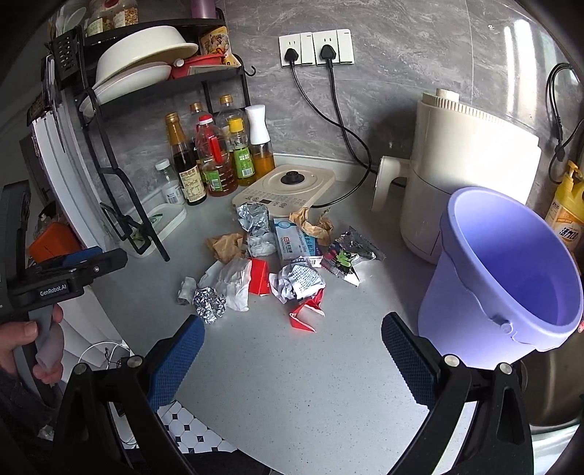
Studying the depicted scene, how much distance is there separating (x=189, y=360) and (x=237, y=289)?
207 millimetres

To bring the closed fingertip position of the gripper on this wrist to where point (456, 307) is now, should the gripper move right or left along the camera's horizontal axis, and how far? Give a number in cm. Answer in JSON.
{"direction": "right", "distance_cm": 13.9}

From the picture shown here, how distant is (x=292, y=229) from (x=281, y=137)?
1.082ft

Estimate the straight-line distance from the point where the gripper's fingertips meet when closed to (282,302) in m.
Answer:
0.182

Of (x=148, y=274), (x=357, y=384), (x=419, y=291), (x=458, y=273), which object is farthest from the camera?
(x=148, y=274)

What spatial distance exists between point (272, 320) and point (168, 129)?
47.6 centimetres

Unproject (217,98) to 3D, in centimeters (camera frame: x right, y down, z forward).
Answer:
(-22.6, -46.2, 54.2)

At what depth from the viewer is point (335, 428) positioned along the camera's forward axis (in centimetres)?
18.0

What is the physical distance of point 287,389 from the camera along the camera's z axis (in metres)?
0.220

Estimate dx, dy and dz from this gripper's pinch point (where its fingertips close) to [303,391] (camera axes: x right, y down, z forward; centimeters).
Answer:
(1.2, 12.1, 8.7)

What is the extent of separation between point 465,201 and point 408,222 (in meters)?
0.146

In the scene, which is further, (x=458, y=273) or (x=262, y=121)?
(x=262, y=121)

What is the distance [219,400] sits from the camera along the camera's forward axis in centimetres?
21.2

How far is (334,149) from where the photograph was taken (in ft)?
1.692

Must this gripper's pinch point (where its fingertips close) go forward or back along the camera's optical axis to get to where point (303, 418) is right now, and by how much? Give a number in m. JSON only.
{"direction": "forward", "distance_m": 0.064}

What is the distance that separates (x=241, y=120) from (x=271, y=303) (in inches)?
17.17

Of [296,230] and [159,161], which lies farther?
[159,161]

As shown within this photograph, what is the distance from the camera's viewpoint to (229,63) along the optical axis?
0.419m

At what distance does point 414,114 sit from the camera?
1.181ft

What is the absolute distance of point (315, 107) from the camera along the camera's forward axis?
44.7cm

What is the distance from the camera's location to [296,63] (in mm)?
385

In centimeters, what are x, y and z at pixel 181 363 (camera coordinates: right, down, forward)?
(-4.7, 4.8, 7.8)

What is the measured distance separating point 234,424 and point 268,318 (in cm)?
14.9

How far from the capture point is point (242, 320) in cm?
29.4

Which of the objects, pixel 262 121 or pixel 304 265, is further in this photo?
pixel 262 121

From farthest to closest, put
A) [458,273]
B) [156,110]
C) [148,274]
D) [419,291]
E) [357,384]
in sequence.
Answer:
[156,110], [148,274], [419,291], [357,384], [458,273]

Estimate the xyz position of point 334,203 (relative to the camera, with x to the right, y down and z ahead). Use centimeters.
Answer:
(9.2, -10.2, 47.6)
